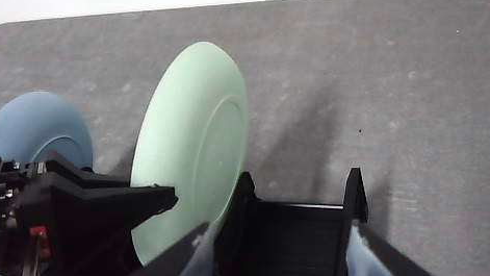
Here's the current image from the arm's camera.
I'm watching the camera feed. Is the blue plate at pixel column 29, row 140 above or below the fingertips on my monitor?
Above
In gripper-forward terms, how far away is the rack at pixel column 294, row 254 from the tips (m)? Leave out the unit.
0.281
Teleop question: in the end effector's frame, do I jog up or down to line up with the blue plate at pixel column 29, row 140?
down
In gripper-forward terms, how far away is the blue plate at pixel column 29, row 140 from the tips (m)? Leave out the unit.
0.273
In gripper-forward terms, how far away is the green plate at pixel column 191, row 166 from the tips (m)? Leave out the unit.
0.195
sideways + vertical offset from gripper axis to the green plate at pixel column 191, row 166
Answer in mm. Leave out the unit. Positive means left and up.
[65, -66]
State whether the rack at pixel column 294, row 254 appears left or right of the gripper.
right
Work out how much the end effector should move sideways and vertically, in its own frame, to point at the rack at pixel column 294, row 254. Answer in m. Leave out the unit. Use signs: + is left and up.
[-0.014, -0.201]
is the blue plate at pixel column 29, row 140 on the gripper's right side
No
